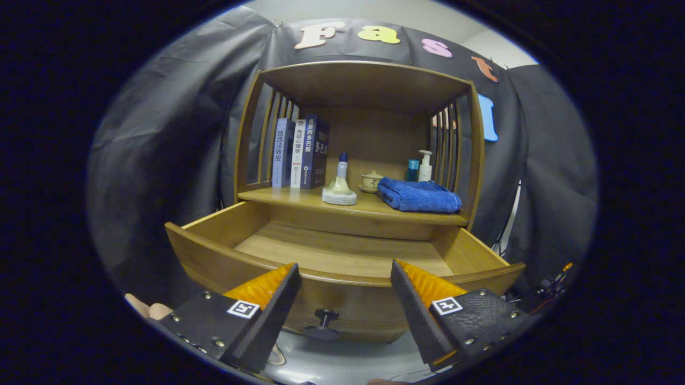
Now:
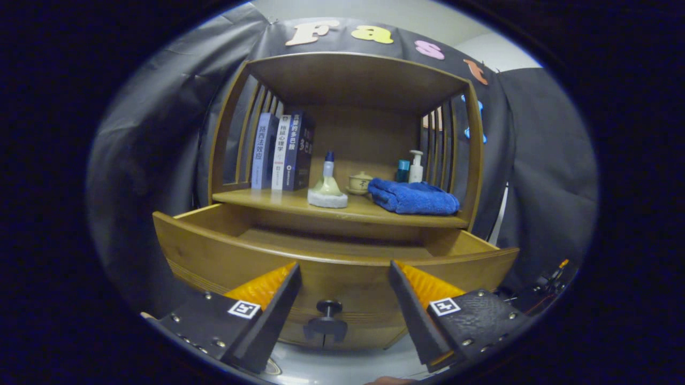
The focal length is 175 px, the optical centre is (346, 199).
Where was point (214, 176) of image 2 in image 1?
[239, 176]
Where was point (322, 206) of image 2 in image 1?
[334, 204]
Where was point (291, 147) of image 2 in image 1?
[307, 150]
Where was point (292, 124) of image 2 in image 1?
[308, 128]
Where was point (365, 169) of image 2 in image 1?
[377, 168]
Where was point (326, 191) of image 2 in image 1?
[337, 190]
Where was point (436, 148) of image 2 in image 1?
[444, 148]
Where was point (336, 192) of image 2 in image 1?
[346, 191]
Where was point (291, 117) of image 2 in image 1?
[306, 122]
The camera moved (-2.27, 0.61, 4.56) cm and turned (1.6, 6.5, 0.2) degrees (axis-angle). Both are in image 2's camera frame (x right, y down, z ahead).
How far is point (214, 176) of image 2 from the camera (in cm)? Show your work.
Same point in image 1: (239, 176)
Lens distortion: too large to triangulate
Estimated depth ≈ 28.2 cm
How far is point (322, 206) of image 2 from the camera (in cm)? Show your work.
Same point in image 1: (334, 204)
Lens distortion: small
Without the rotation = (334, 204) rotated by (-1.6, -6.5, -0.2) degrees = (314, 209)
Shift in x = 314 − 322 = -8 px, too small to triangulate
Estimated depth ≈ 31.3 cm
